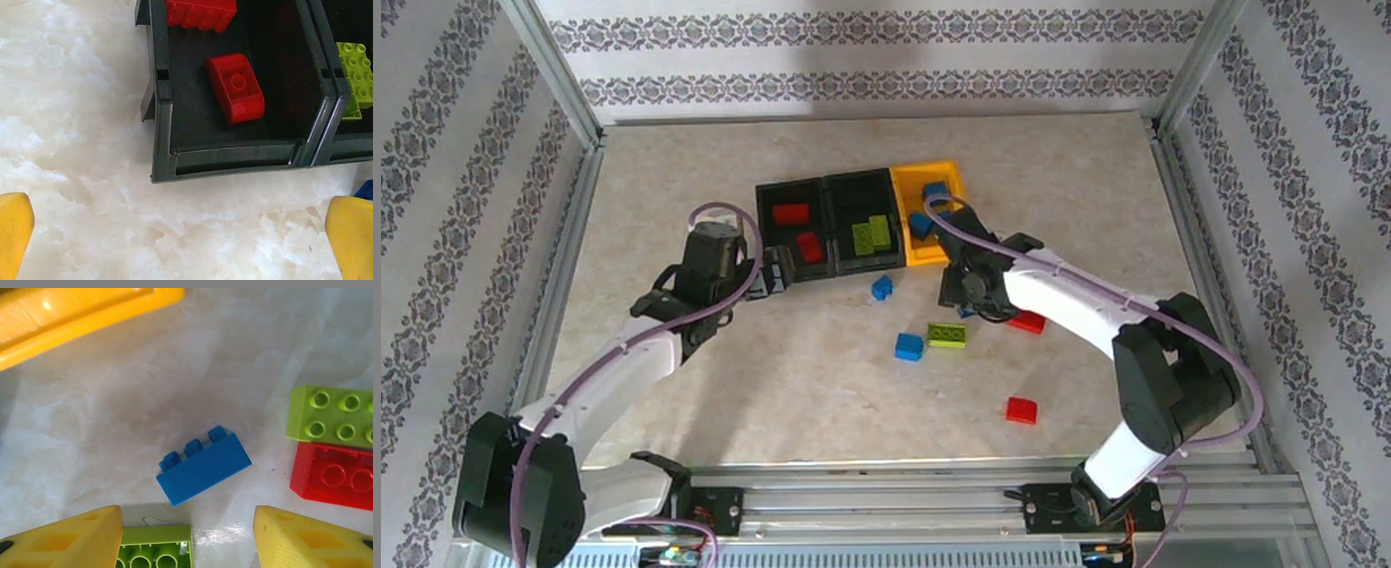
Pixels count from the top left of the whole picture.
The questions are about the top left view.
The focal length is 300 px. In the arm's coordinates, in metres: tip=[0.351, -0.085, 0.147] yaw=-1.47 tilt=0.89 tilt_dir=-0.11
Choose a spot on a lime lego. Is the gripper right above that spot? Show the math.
Lime lego: pixel (356, 77)
Spot straight below the gripper: (130, 220)
Offset right in the image ≈ 0.201 m
Offset up in the image ≈ 0.128 m
Image right, in the arm's axes = (cos(yaw), sin(yaw)) = (cos(-1.47), sin(-1.47)) = (0.101, -0.995)
Image up, in the arm's axes = (-sin(yaw), cos(yaw)) = (0.995, 0.101)
Move = offset right × image right + offset up × image up = 0.201 × (0.101, -0.995) + 0.128 × (0.995, 0.101) = (0.148, -0.187) m
Target = tip + move = (0.351, -0.085) + (0.148, -0.187) = (0.499, -0.272) m
Length of the move = √(0.148² + (-0.187)²) = 0.238 m
Lined up (within 0.02 m)? 0.238 ≥ 0.02, so no
